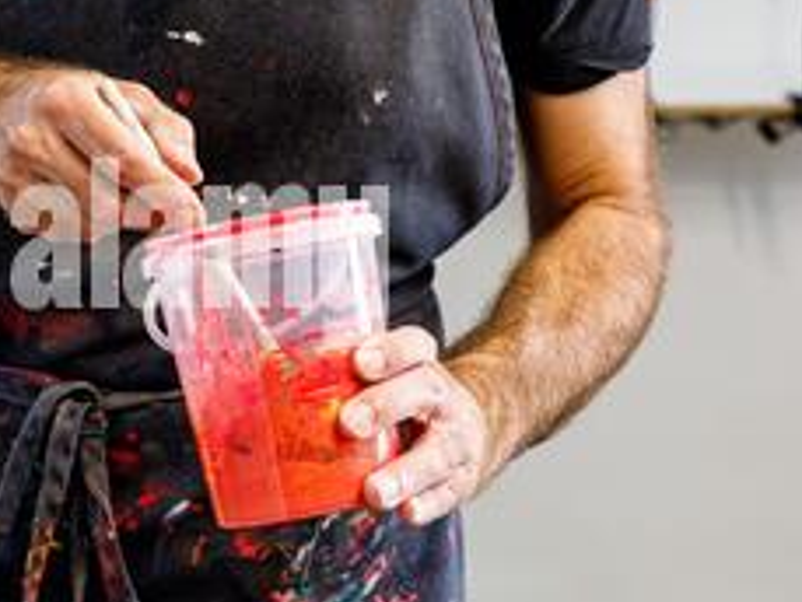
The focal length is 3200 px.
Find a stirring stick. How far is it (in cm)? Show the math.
Location: (208, 264)
Opposite edges: (106, 85), (274, 351)
Apparent size = sqrt((274 - 106)^2 + (351 - 85)^2) = 315 px
Actual size ≈ 16.7 cm
Depth = focal length * actual size / apparent size = 3200 * 16.7 / 315 = 169.7 cm
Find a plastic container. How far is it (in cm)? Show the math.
Location: (274, 355)
Opposite edges: (264, 218), (285, 523)
Apparent size = sqrt((285 - 264)^2 + (523 - 218)^2) = 306 px
Actual size ≈ 16.4 cm
Depth = focal length * actual size / apparent size = 3200 * 16.4 / 306 = 171.5 cm
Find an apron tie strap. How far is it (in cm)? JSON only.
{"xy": [61, 502], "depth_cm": 200.0}
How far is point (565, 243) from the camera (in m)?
2.11
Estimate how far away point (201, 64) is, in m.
1.98
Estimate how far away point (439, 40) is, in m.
2.01
